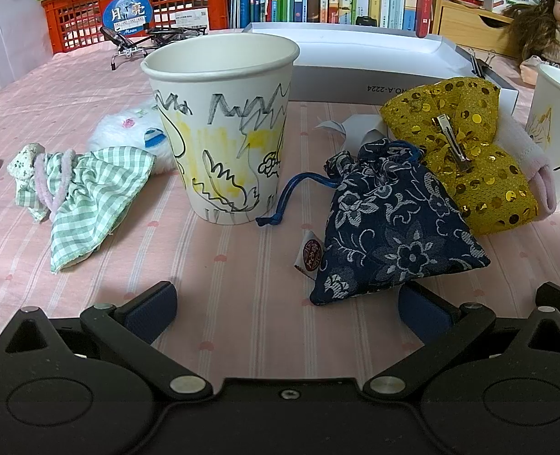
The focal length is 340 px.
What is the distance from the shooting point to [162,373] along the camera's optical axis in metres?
0.065

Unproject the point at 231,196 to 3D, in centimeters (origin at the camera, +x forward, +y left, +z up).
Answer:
(17.4, 2.5, 1.6)

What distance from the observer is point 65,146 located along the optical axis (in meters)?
0.255

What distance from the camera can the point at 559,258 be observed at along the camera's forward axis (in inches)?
6.32

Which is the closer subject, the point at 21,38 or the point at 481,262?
the point at 481,262

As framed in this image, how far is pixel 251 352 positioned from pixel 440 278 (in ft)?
0.326

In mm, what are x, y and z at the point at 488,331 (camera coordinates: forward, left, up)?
(78, -57, -30)

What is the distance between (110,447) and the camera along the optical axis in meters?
0.042

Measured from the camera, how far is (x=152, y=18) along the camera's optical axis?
486 millimetres

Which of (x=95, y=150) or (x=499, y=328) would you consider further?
(x=95, y=150)

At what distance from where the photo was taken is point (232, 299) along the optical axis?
0.154 m

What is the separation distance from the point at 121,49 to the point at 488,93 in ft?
1.542

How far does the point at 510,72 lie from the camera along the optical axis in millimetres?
420

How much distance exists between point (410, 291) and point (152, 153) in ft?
0.532

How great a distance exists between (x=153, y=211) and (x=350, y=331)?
0.131 metres

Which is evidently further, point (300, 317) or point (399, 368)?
point (300, 317)

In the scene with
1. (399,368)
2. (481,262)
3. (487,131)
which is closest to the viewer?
(399,368)

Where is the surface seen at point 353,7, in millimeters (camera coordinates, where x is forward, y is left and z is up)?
(518, -133, 400)

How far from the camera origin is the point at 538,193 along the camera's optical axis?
152 millimetres

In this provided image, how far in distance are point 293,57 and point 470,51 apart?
1.795 ft

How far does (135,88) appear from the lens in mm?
337

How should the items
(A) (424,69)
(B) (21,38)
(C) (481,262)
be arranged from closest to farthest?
1. (C) (481,262)
2. (A) (424,69)
3. (B) (21,38)
